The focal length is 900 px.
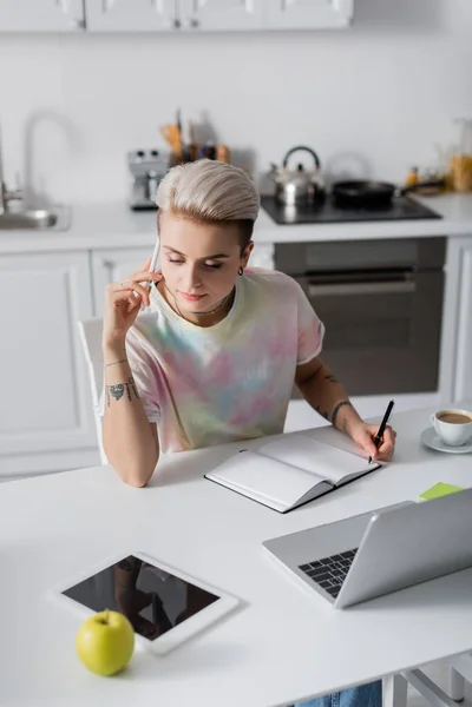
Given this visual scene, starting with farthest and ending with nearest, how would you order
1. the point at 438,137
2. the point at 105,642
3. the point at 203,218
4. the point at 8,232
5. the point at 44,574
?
the point at 438,137 > the point at 8,232 > the point at 203,218 > the point at 44,574 > the point at 105,642

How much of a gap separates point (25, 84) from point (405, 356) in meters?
1.82

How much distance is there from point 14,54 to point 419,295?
1814 millimetres

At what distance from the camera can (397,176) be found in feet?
12.7

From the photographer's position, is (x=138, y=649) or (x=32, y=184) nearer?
(x=138, y=649)

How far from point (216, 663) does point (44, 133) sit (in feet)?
9.52

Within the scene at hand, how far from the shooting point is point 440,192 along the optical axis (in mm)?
3764

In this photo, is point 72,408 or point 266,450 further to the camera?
point 72,408

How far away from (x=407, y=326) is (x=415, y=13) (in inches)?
51.5

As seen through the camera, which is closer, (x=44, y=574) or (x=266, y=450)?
(x=44, y=574)

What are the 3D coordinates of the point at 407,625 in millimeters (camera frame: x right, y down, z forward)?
(227, 359, 1189)

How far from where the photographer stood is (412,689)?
2324mm

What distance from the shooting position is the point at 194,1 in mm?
3207

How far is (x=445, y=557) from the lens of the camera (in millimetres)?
1277

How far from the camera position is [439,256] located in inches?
129

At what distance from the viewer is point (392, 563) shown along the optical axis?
3.96 ft

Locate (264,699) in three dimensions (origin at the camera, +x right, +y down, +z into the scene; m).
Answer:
(0.03, 0.40, 1.05)

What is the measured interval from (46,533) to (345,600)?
0.49m

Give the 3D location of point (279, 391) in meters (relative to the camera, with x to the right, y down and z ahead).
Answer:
(0.09, 0.08, 1.88)

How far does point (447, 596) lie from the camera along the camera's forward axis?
1254 mm

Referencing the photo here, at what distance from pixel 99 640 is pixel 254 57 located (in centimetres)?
299

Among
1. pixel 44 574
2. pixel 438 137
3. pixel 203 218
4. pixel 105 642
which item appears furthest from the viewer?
pixel 438 137

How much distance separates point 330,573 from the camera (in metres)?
1.30
